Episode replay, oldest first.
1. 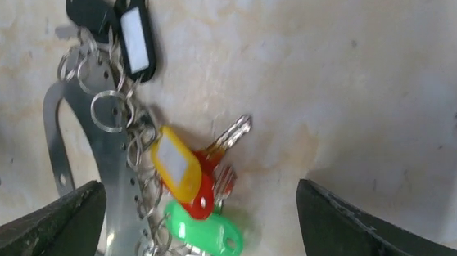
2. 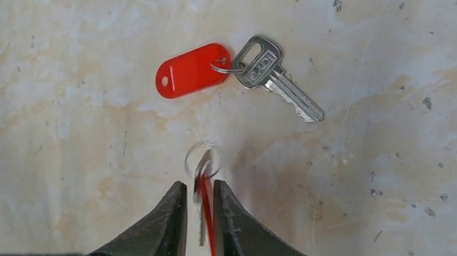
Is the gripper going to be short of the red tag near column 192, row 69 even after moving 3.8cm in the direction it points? Yes.
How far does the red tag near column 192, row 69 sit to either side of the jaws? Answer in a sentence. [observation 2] It's 0.5cm left.
